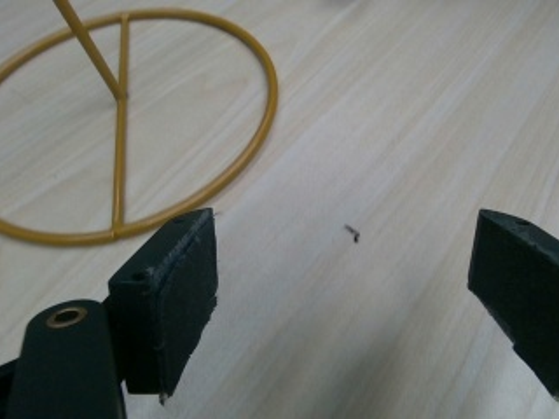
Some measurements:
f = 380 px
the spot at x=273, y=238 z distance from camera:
15.2 centimeters.
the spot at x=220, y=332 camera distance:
13.5 centimeters.
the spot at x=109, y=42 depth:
23.1 centimeters.
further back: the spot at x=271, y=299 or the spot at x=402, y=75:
The spot at x=402, y=75.
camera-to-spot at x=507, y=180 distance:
15.5 centimeters.
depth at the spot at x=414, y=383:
11.9 centimeters.
